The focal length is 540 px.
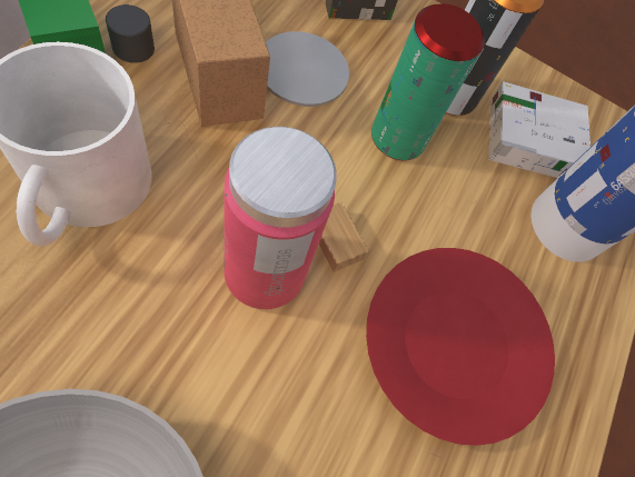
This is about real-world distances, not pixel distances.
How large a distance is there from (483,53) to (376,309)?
0.23m

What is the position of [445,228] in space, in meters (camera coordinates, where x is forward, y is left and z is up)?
(0.463, -0.113, 0.009)

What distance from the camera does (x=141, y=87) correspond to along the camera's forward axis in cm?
47.5

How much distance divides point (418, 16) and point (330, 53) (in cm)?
15.5

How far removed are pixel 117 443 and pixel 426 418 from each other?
20.4cm

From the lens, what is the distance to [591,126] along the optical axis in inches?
21.47

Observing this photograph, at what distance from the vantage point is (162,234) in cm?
42.0

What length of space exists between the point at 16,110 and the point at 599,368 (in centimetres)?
48.2

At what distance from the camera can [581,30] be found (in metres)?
1.68

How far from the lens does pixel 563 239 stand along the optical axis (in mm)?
450

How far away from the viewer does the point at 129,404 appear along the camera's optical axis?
319 mm

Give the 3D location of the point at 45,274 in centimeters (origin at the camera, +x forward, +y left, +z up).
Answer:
(39.4, 19.0, -2.5)

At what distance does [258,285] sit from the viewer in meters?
0.36

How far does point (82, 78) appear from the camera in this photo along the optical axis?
0.39m

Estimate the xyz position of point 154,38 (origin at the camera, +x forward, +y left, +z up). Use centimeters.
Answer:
(50.0, 14.5, 17.9)

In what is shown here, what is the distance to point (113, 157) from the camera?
35.6 centimetres
